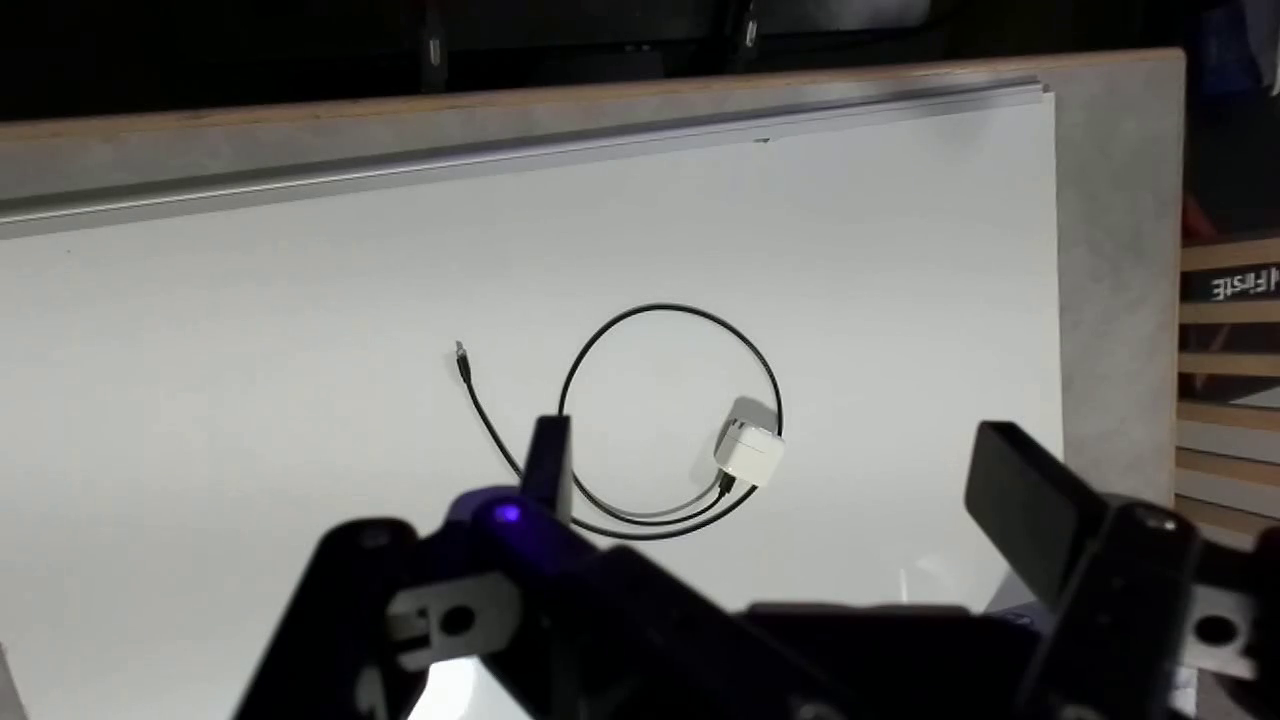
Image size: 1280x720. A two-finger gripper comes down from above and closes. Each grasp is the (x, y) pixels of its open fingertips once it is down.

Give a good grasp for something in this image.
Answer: [[729, 490], [759, 406]]

